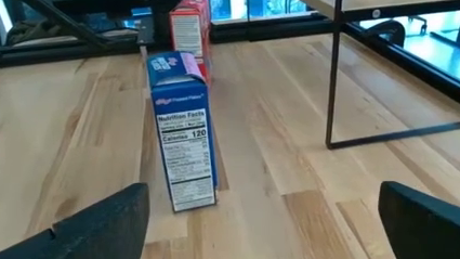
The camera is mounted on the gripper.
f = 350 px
Input: In the approach direction, what's the distance between the fingertips and the orange box at (x=191, y=17)?
Output: 0.384 metres
Input: How far forward of the tool tip is the blue box at (x=176, y=81), along the tool axis?
Output: 0.157 metres
Input: Is the orange box at (x=191, y=17) positioned to the left or right of the gripper in this frame?
Output: left
Input: How much do the fingers need to go left or right to get in line with the blue box at (x=176, y=81)?
Output: 0.053 metres to the left
Input: Looking through the wrist camera, do I go up or down to face the orange box at (x=191, y=17) head-on?
Output: up
